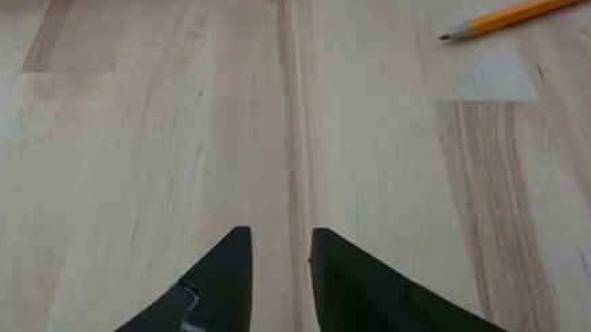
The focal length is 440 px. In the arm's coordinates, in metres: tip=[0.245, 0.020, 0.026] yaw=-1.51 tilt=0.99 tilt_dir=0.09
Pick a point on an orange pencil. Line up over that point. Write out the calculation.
Orange pencil: at (535, 8)
Spot straight below the gripper: (280, 296)
Gap right in the image ≈ 0.125 m
Gap up in the image ≈ 0.128 m
Image right, in the arm's axes = (cos(yaw), sin(yaw)) = (cos(-1.51), sin(-1.51)) = (0.061, -0.998)
Image up, in the arm's axes = (-sin(yaw), cos(yaw)) = (0.998, 0.061)
Move = gap right × image right + gap up × image up = 0.125 × (0.061, -0.998) + 0.128 × (0.998, 0.061) = (0.135, -0.117) m
New position = tip + move = (0.245, 0.020) + (0.135, -0.117) = (0.380, -0.097) m
Length of the move = √(0.135² + (-0.117)²) = 0.179 m
Already lined up (within 0.02 m)? 0.179 ≥ 0.02, so no
